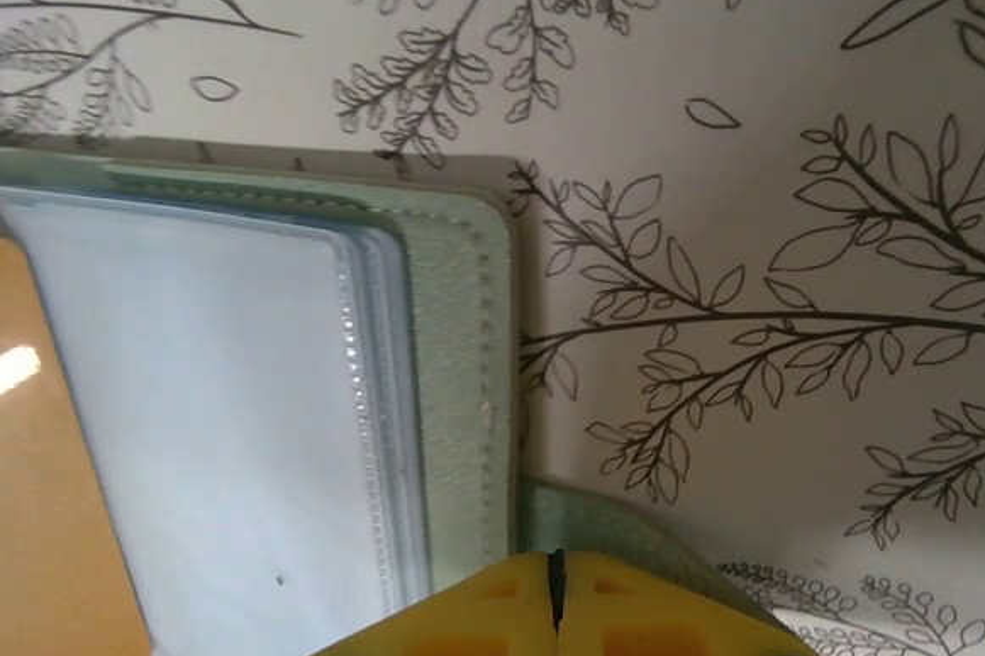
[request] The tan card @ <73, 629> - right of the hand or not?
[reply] No.
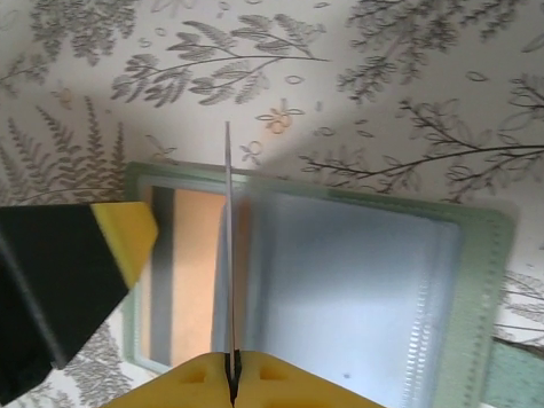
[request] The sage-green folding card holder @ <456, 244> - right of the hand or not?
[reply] Yes.
